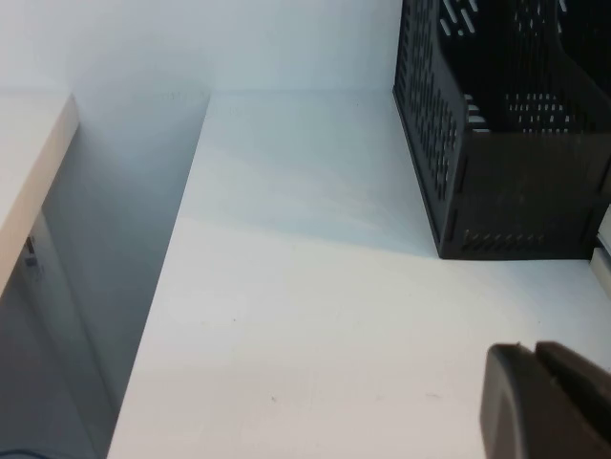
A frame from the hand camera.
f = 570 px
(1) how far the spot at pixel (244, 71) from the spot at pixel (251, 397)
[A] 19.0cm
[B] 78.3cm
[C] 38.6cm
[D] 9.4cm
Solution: C
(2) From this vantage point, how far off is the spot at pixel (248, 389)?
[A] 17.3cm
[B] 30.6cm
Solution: B
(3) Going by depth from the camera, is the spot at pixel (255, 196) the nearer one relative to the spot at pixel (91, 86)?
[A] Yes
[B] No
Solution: A
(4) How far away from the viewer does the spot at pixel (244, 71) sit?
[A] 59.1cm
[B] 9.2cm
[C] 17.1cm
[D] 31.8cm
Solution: A
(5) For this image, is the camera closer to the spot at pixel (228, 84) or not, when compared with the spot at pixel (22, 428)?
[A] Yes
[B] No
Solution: A
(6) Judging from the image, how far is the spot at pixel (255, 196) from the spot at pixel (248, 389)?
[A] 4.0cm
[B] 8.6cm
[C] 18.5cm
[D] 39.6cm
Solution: C
